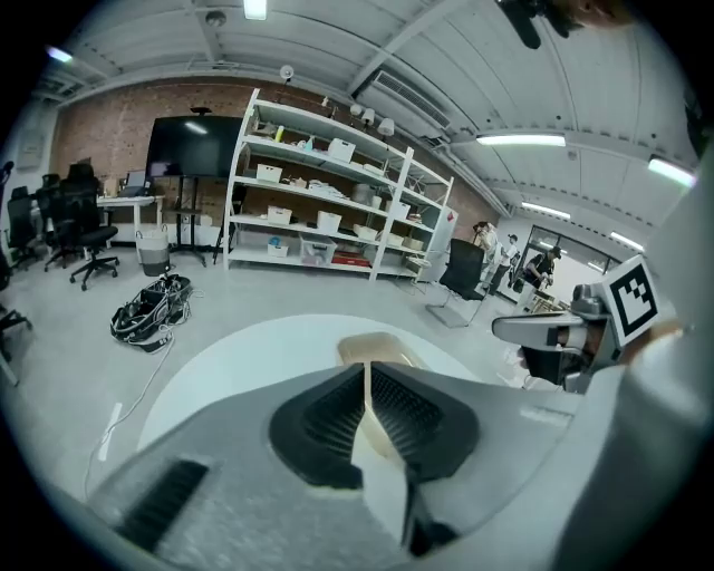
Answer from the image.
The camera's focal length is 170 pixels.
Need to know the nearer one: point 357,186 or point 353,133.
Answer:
point 353,133
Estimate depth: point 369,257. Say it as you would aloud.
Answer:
three hundred one centimetres
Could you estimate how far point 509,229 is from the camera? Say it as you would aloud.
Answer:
four hundred fifty-three centimetres
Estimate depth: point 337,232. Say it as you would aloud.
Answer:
two hundred seventeen centimetres
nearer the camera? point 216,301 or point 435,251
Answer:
point 216,301
